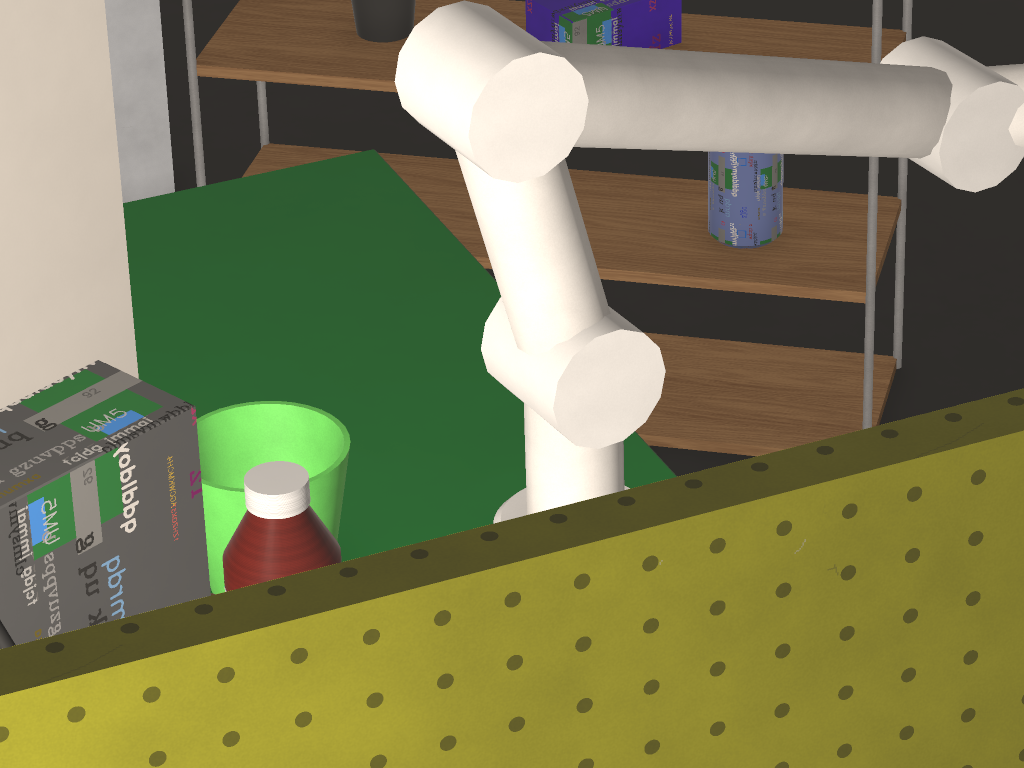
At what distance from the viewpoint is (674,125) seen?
1776 mm

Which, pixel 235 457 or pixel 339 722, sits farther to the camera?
pixel 235 457

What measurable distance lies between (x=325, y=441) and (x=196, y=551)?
0.206 m

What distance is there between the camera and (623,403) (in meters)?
1.781

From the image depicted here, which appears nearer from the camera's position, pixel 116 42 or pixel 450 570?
pixel 450 570

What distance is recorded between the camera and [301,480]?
1.684 meters

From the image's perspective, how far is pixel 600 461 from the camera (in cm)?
180.3

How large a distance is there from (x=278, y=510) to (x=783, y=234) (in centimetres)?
198.4

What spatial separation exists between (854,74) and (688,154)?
7.603 feet

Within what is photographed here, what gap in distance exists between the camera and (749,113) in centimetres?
181.6

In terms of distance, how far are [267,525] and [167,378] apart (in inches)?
14.87

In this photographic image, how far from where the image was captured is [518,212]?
5.626 ft

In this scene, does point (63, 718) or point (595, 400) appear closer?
point (63, 718)

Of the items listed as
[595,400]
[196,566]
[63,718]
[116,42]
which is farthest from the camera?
[116,42]

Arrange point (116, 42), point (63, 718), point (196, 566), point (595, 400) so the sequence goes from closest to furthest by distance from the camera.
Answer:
point (63, 718) < point (196, 566) < point (595, 400) < point (116, 42)

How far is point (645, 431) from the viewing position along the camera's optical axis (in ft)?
11.983

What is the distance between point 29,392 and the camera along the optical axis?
1.737 meters

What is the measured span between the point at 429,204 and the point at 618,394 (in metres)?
1.929

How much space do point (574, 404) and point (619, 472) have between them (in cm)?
6.8

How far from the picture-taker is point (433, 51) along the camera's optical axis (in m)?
1.691

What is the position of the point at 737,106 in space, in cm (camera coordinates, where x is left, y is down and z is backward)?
(-11.1, -13.7, -180.8)

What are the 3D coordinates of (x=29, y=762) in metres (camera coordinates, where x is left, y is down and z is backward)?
(0.122, 0.095, -0.925)

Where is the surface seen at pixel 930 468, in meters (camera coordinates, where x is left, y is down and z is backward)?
(-0.114, 0.023, -1.002)
